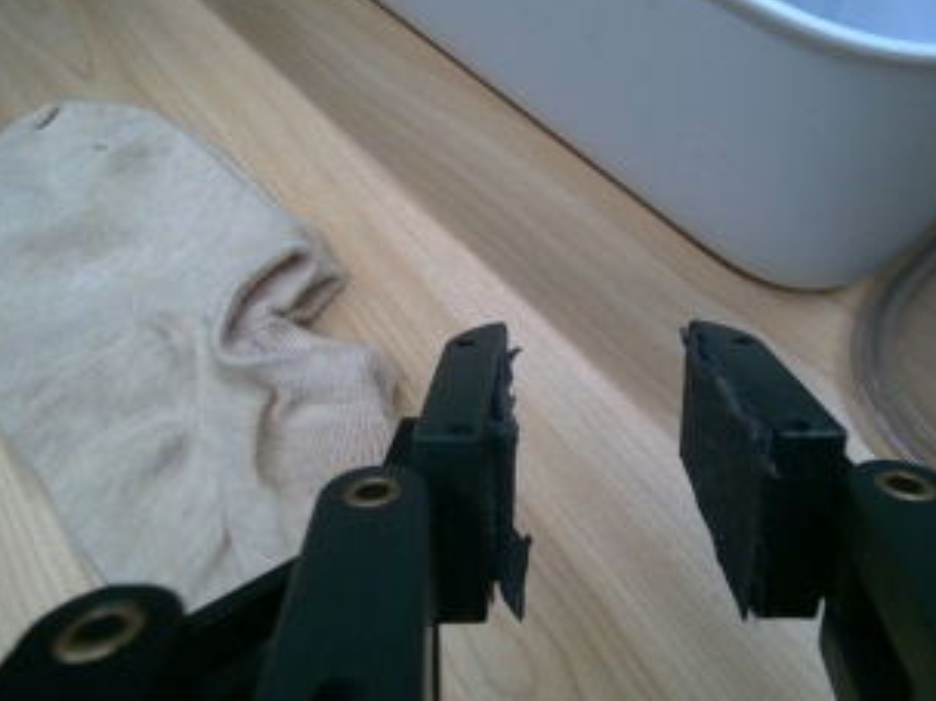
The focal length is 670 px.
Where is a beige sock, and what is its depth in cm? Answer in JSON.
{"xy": [183, 412], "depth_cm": 17.1}
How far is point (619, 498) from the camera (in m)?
0.153
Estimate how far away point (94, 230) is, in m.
0.200
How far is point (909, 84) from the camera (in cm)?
10.6
